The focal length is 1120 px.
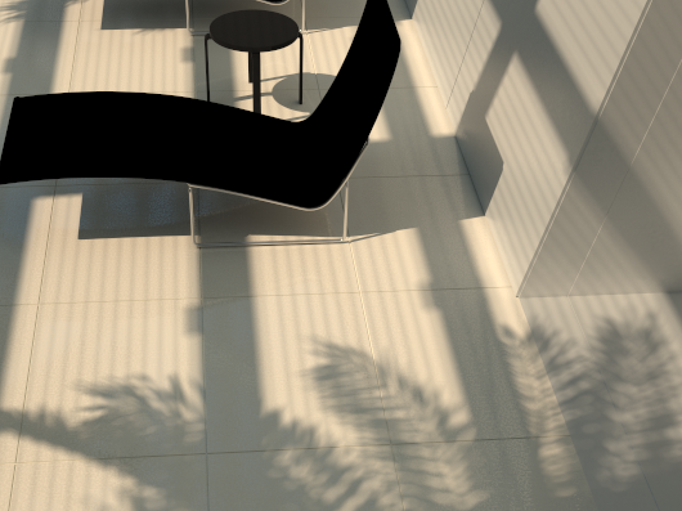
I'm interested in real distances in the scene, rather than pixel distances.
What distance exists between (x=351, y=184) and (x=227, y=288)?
4.09 ft

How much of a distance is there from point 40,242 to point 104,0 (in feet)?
10.5

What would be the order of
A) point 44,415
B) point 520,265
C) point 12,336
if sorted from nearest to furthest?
point 44,415
point 12,336
point 520,265

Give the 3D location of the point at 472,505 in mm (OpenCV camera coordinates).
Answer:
(559, 1054, 4659)

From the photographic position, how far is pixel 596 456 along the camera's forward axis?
4934 millimetres

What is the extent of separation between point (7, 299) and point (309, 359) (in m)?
1.60

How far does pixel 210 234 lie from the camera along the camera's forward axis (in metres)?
6.25

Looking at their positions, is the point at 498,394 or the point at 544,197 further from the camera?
the point at 544,197

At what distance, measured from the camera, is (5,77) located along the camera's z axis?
7683mm

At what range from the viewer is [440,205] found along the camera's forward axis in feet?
21.6

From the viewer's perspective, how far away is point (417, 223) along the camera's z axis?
642 cm

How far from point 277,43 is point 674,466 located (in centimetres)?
361

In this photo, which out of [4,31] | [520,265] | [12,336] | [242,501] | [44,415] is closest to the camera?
[242,501]

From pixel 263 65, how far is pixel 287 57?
0.70 ft

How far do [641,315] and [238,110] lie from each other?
2.60m

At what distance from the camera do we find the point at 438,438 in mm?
4988

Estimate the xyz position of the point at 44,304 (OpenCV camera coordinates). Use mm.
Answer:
(-1505, 252, 5694)

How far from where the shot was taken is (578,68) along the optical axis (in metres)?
5.60

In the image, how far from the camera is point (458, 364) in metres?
5.42

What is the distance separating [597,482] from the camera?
480 centimetres

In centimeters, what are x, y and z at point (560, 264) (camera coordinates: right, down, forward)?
(112, 5, 578)

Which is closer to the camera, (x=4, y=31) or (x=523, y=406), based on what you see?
(x=523, y=406)

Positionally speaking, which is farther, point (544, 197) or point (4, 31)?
point (4, 31)
